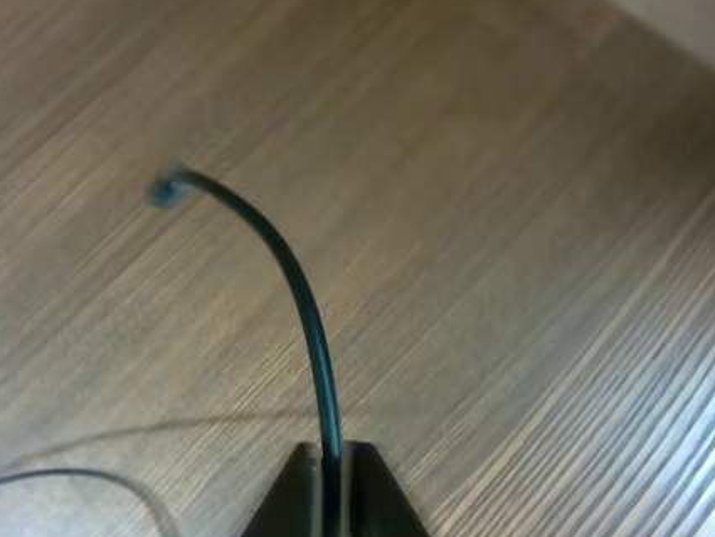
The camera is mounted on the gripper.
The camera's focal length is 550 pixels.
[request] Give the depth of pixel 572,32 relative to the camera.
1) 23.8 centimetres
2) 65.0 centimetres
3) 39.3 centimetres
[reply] 3
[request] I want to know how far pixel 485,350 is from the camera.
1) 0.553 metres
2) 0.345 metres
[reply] 2
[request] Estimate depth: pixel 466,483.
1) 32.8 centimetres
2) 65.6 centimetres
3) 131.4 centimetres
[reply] 1
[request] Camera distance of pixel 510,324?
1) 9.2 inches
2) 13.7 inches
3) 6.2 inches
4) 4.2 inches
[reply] 2
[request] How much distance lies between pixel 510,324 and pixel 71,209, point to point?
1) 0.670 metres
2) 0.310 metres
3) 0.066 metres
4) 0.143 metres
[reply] 2
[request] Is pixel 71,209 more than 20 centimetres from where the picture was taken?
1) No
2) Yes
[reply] 2
